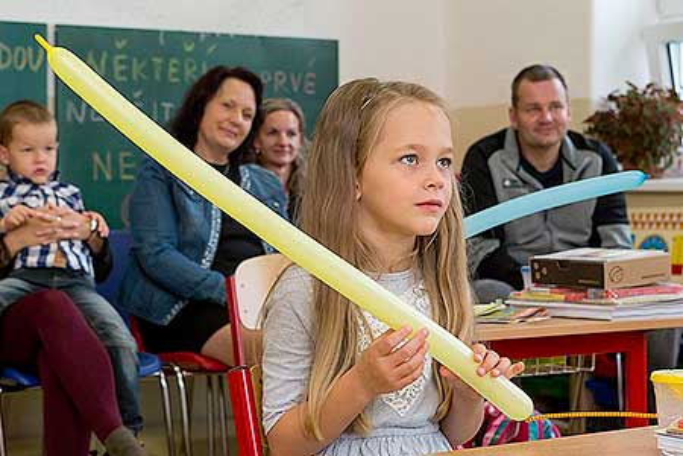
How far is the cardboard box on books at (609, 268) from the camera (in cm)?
287.7
